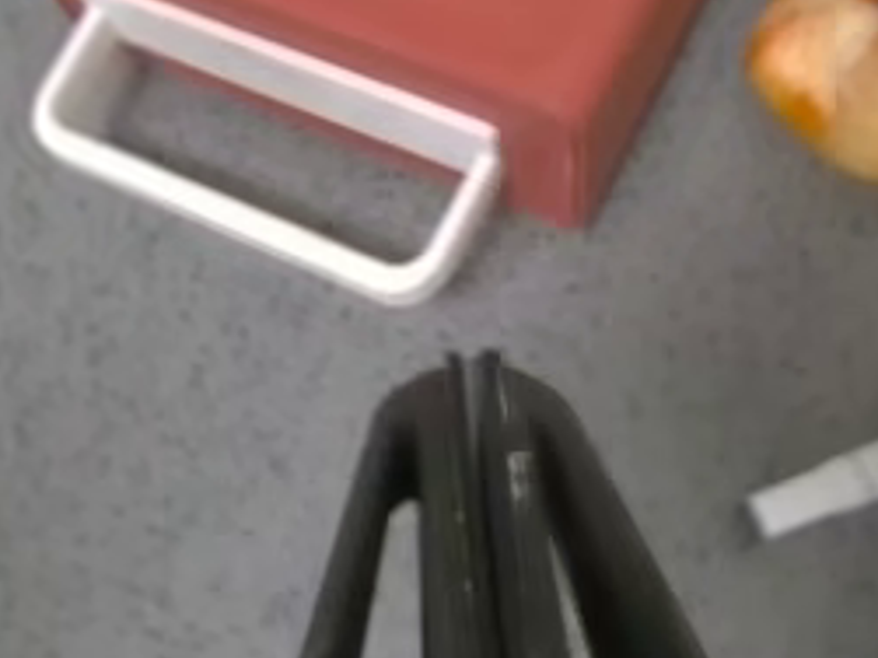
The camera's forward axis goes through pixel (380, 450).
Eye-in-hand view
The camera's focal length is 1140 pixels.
Give me the signed offset of the handle from the camera along each of the axes x forward, y right, z down, in millimeters.

362, -81, -138

